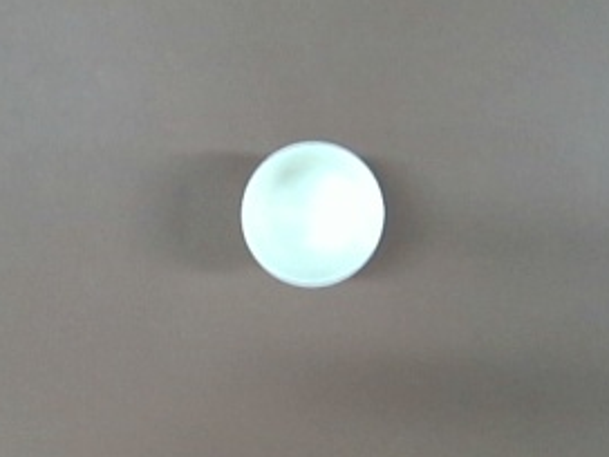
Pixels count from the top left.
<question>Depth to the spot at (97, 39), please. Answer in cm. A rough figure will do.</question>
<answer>~54 centimeters</answer>
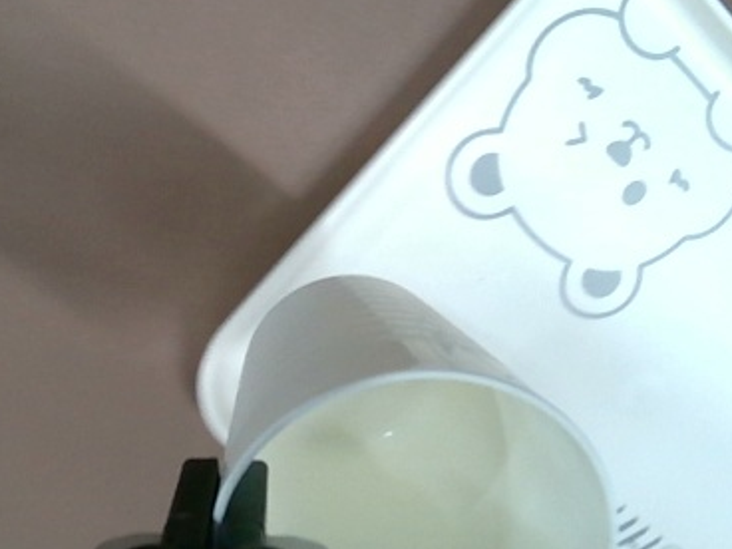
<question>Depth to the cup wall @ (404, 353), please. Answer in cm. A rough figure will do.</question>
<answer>~14 centimeters</answer>
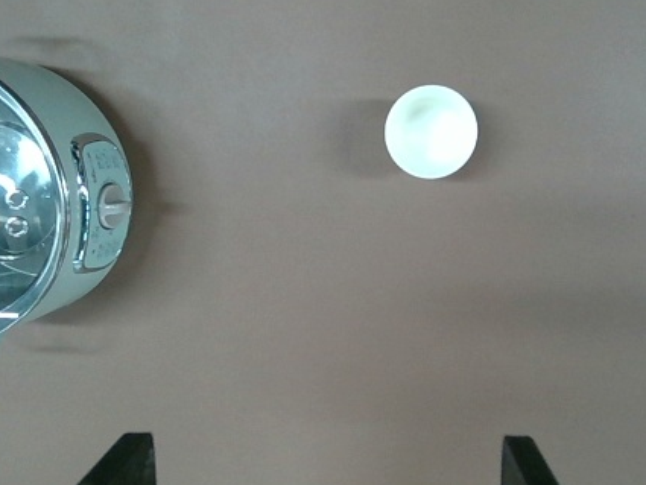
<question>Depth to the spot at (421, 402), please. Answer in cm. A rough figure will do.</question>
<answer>~62 centimeters</answer>
